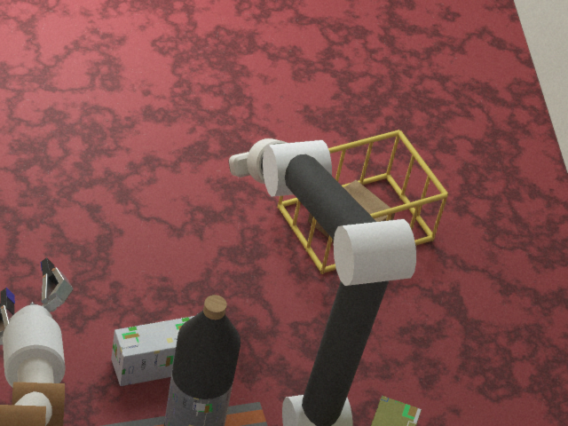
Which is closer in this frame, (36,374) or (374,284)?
(36,374)

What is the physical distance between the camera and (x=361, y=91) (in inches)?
115.65

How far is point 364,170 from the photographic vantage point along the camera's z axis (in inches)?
107.81

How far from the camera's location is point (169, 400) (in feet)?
7.414

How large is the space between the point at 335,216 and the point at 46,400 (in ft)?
1.534

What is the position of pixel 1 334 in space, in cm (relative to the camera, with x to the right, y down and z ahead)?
(-35.3, 15.1, 197.7)

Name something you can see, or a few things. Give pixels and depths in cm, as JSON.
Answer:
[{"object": "box", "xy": [145, 351], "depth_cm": 235.6}]

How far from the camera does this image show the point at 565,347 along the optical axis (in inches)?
101.55

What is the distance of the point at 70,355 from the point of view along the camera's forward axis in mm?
2422

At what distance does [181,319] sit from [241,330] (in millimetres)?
134

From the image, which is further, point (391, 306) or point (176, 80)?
point (176, 80)

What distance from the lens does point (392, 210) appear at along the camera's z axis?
101.34 inches

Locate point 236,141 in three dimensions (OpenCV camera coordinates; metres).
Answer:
(-0.084, -0.126, 2.798)

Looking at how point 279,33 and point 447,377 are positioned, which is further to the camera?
point 279,33

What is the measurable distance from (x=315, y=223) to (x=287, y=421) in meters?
0.434

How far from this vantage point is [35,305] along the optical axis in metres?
1.952

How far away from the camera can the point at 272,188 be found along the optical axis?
7.487ft

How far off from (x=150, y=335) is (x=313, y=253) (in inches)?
14.66
